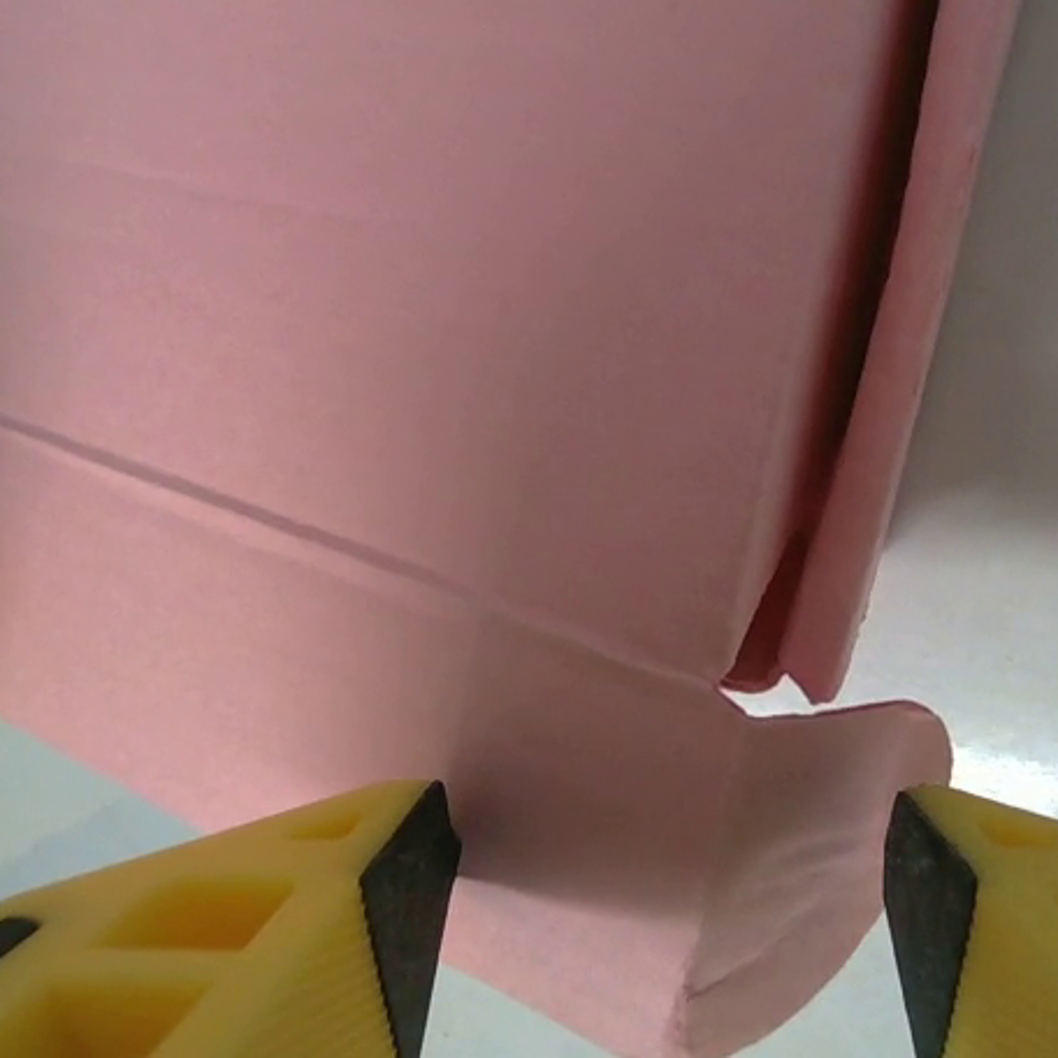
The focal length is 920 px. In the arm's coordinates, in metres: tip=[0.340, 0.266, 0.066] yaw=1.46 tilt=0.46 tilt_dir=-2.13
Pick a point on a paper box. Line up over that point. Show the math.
Paper box: at (432, 325)
Going straight down, the gripper lands at: (670, 827)
Offset right in the image ≈ -0.026 m
Offset up in the image ≈ 0.050 m
Image right, in the arm's axes = (cos(yaw), sin(yaw)) = (cos(1.46), sin(1.46)) = (0.111, 0.994)
Image up, in the arm's axes = (-sin(yaw), cos(yaw)) = (-0.994, 0.111)
Move = offset right × image right + offset up × image up = -0.026 × (0.111, 0.994) + 0.050 × (-0.994, 0.111) = (-0.053, -0.020) m
Target = tip + move = (0.340, 0.266) + (-0.053, -0.020) = (0.287, 0.246) m
Length of the move = √((-0.053)² + (-0.020)²) = 0.057 m
Lined up already (within 0.02 m)? 0.057 ≥ 0.02, so no
